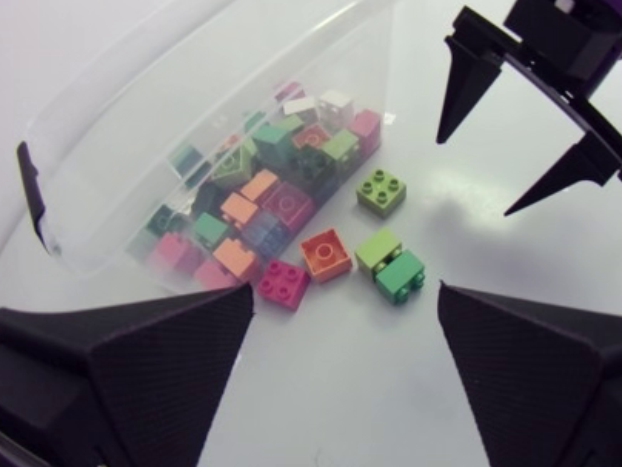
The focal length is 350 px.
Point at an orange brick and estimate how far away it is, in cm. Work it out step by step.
Pixel: (325, 256)
Endpoints: (316, 234), (334, 277)
Size in pixels = sqrt((334 - 316)^2 + (277 - 234)^2) = 47 px
Actual size ≈ 3.7 cm
Distance from the camera = focal length * actual size / size in pixels = 350 * 3.7 / 47 = 27.6 cm
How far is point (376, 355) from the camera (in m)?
0.242
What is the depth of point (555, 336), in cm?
5.1
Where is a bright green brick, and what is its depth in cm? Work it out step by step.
Pixel: (377, 251)
Endpoints: (360, 267), (394, 236)
Size in pixels = sqrt((394 - 360)^2 + (267 - 236)^2) = 46 px
Actual size ≈ 3.5 cm
Distance from the camera = focal length * actual size / size in pixels = 350 * 3.5 / 46 = 26.6 cm
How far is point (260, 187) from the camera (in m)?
0.230
